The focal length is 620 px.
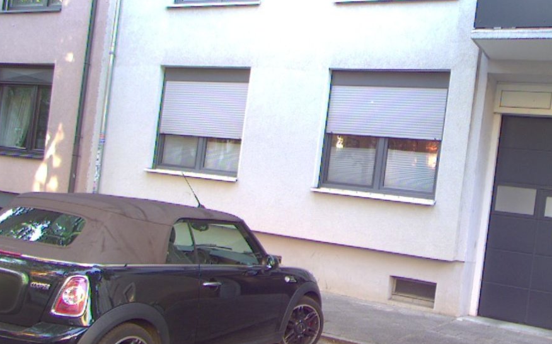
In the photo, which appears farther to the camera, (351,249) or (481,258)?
(351,249)

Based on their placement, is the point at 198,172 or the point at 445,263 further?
the point at 198,172

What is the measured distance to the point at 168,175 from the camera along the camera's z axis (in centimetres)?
1207

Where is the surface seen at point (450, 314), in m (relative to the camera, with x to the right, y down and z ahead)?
(2.55, 2.00, 8.73)

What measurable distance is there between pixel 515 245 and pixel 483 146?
1529 millimetres

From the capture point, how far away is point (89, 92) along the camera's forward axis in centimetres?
1355

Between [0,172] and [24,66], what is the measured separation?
2.27 m

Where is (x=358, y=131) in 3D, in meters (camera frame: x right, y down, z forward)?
(1.34, -0.62, 9.95)

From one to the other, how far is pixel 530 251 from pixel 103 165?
837 centimetres

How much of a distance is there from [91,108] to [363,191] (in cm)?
631

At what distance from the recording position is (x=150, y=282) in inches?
182

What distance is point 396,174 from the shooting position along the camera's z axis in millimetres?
9620

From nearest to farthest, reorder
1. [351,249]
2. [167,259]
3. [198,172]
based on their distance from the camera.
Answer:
1. [167,259]
2. [351,249]
3. [198,172]

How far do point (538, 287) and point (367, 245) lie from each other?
2669 millimetres

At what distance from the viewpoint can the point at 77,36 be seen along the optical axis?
14.0 m

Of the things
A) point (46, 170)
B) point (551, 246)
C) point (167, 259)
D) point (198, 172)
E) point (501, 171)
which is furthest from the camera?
point (46, 170)

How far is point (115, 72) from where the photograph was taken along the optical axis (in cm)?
1317

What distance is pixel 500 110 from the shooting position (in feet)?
29.8

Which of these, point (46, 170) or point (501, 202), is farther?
point (46, 170)

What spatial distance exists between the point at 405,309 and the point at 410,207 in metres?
1.50

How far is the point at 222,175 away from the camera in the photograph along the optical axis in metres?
11.5

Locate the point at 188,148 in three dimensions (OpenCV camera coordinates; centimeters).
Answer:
(-156, -39, 1223)

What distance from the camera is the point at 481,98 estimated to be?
8810 millimetres
